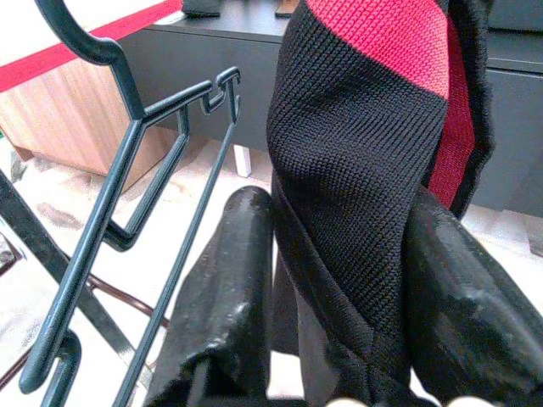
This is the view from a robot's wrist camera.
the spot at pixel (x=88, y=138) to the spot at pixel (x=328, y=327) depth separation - 980 millimetres
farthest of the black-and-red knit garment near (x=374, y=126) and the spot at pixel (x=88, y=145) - the spot at pixel (x=88, y=145)
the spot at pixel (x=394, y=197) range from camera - 68 millimetres
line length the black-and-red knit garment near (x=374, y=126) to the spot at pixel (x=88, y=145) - 1191 millimetres
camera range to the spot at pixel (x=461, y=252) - 60 millimetres
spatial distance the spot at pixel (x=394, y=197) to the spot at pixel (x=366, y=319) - 25 millimetres
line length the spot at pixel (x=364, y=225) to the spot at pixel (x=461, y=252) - 18 millimetres
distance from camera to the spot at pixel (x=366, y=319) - 69 millimetres
